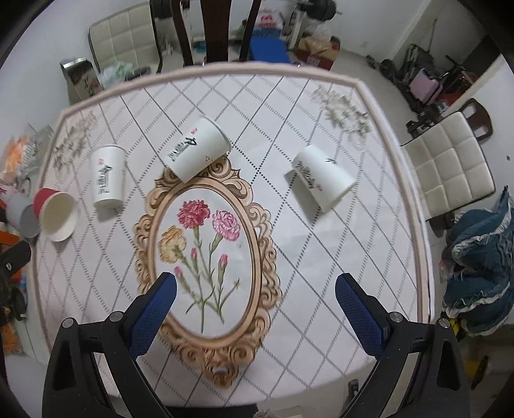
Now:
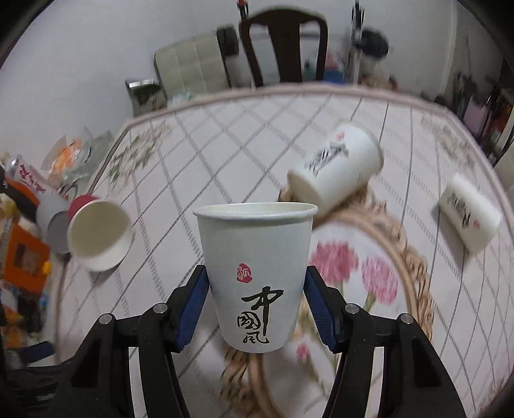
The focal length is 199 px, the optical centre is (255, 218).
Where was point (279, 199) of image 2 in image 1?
[163, 174]
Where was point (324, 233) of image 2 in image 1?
[188, 195]
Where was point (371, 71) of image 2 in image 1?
[312, 31]
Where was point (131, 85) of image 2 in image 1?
[65, 66]
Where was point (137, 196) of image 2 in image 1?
[77, 181]
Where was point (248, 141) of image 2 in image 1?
[150, 126]
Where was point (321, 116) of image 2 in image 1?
[208, 98]
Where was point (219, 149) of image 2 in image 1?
[129, 137]
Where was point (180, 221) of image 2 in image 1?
hidden
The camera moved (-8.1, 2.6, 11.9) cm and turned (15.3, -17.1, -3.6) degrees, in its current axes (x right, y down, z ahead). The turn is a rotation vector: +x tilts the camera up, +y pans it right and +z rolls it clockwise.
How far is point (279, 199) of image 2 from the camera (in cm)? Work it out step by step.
In image 1: (163, 174)
Lens distortion: too large to triangulate
Depth by eye ~ 21.9 cm
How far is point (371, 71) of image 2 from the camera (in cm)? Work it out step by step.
In image 1: (312, 31)
Lens distortion: too large to triangulate
Depth by eye ~ 122.7 cm
